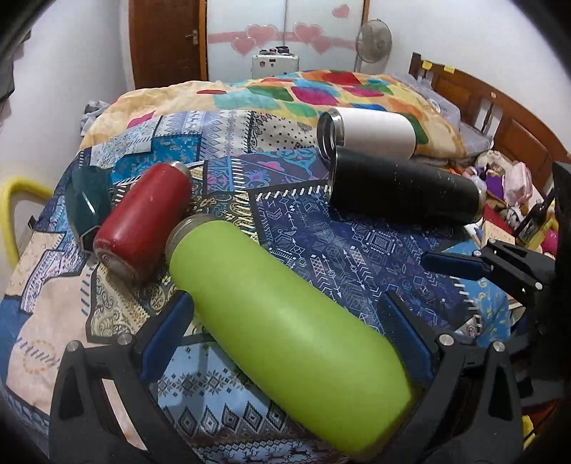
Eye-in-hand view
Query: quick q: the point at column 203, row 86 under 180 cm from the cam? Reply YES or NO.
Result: YES
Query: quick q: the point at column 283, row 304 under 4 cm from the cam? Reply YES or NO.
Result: NO
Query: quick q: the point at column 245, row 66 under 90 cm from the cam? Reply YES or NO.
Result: NO
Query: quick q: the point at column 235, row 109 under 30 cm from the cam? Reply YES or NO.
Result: NO
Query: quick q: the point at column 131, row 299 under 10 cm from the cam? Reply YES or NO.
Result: NO
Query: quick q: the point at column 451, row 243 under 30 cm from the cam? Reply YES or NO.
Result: YES
